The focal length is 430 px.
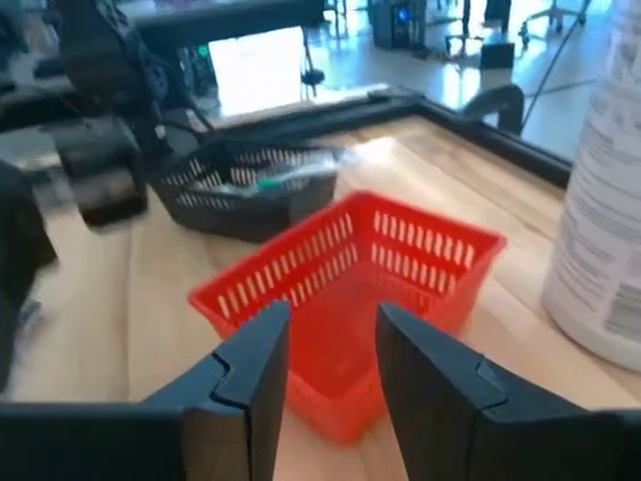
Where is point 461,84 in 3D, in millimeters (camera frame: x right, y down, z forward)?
(1074, -1190, 3359)

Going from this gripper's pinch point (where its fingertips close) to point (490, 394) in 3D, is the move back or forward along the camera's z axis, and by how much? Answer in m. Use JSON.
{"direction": "back", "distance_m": 0.046}

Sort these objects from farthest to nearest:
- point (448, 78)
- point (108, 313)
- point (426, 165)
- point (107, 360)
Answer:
point (448, 78) > point (426, 165) > point (108, 313) > point (107, 360)

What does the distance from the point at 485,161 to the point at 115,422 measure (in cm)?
48.6

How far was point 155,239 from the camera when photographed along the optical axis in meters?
0.394

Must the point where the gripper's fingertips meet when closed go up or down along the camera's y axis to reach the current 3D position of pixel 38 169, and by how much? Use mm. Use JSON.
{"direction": "up", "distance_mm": 52}

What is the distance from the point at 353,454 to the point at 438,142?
402 millimetres

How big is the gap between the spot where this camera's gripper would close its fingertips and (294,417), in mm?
143

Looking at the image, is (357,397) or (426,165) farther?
(426,165)

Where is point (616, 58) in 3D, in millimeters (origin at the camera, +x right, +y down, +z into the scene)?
(128, -79, 192)

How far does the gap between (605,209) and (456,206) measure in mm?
184

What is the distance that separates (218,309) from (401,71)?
3.982m

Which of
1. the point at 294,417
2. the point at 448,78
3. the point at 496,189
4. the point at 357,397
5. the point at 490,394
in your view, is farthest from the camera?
the point at 448,78

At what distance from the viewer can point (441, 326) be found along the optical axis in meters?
0.231

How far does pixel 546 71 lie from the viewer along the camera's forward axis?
11.608ft

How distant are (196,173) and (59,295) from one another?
175 millimetres

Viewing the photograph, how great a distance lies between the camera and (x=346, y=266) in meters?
0.321

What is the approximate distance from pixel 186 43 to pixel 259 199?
1.947ft

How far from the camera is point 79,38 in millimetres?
421

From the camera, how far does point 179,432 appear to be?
0.109ft

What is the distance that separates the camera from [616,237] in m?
0.211

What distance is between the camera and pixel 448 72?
3653 mm

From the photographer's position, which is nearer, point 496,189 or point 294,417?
point 294,417

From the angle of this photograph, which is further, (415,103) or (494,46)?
(494,46)

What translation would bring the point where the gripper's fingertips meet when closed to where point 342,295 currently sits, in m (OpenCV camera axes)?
(0.010, 0.020, 0.192)

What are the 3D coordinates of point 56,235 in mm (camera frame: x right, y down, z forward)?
(-264, -5, 419)

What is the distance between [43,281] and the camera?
1.164 ft
